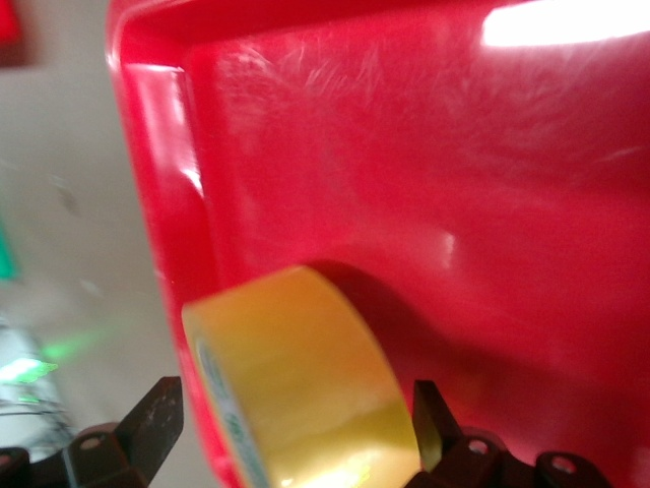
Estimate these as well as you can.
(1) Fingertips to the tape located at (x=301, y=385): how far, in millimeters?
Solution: 45 mm
